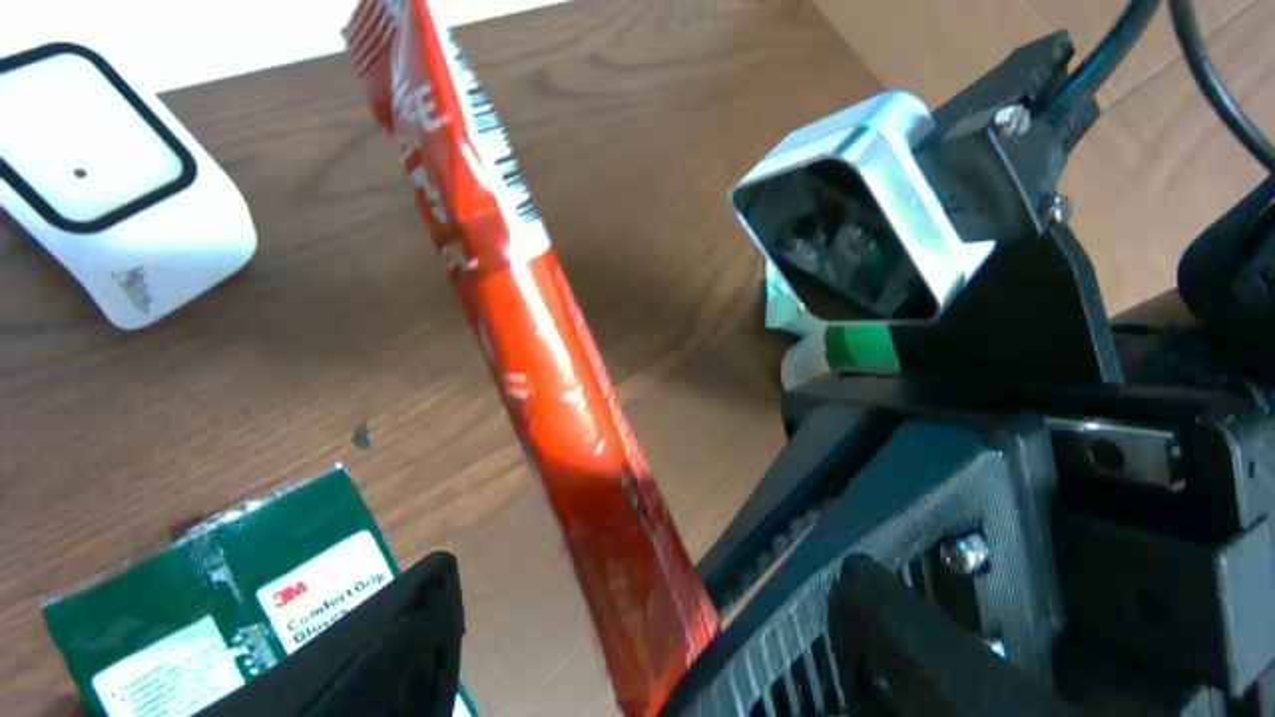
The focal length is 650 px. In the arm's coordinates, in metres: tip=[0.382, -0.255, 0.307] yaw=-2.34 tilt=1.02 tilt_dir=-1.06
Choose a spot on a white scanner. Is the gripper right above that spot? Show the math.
White scanner: pixel (120, 190)
Where the gripper would land: (632, 590)
Error right in the picture: about -0.180 m
Error up in the picture: about 0.212 m
Picture right, in the arm's axes = (cos(yaw), sin(yaw)) = (cos(-2.34), sin(-2.34)) = (-0.696, -0.718)
Picture up, in the arm's axes = (-sin(yaw), cos(yaw)) = (0.718, -0.696)
Move = error right * picture right + error up * picture up = -0.180 * (-0.696, -0.718) + 0.212 * (0.718, -0.696) = (0.277, -0.018) m
Goal = tip + move = (0.382, -0.255) + (0.277, -0.018) = (0.659, -0.273) m
Distance to move = sqrt(0.277^2 + (-0.018)^2) = 0.278 m
Lined up (within 0.02 m)? 0.278 >= 0.02, so no
